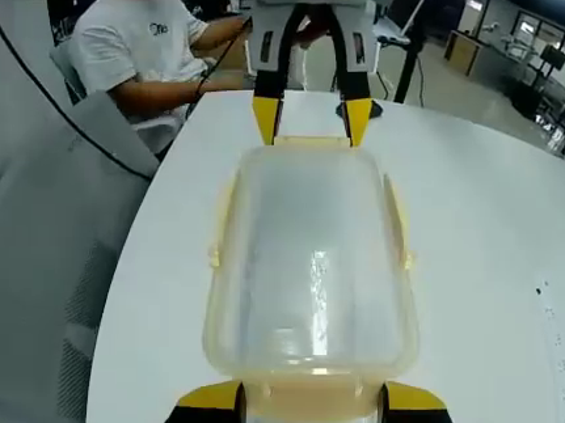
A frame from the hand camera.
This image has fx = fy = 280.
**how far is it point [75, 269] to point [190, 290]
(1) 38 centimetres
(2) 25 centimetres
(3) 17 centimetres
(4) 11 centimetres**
3

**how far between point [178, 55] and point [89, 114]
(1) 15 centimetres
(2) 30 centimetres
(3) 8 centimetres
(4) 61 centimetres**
4

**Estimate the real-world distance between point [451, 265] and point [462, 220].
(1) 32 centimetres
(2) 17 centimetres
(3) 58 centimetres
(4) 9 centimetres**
4

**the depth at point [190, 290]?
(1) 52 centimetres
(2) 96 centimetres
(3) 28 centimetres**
3

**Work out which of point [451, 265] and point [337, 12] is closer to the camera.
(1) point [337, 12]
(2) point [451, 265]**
1

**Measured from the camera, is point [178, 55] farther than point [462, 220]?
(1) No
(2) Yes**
2

